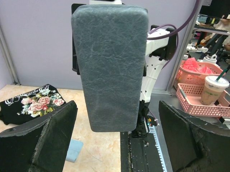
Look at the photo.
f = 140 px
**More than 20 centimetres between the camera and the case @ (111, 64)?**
No.

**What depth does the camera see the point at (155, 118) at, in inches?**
28.8 inches.

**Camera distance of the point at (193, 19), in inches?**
27.9 inches.

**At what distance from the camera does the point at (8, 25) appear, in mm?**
748 millimetres.

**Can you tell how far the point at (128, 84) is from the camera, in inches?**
6.1 inches.

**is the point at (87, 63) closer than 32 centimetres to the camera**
Yes.

